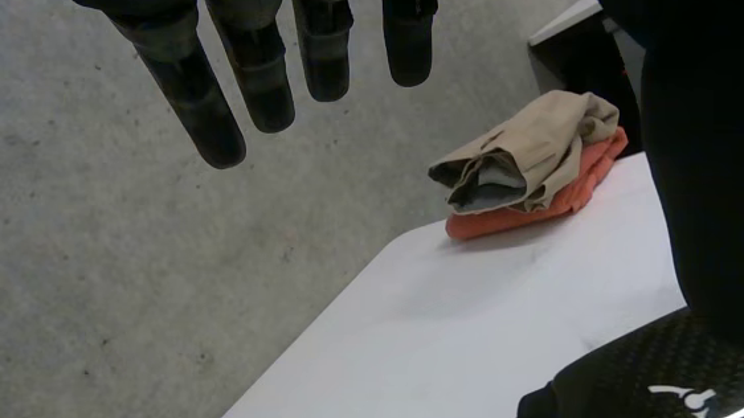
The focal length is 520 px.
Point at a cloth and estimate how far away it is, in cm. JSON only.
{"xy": [599, 156], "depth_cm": 66.5}
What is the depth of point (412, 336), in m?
0.59
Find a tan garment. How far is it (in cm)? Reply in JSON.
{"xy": [516, 166], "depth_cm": 57.7}
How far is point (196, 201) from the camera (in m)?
0.72
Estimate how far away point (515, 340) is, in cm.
46.9
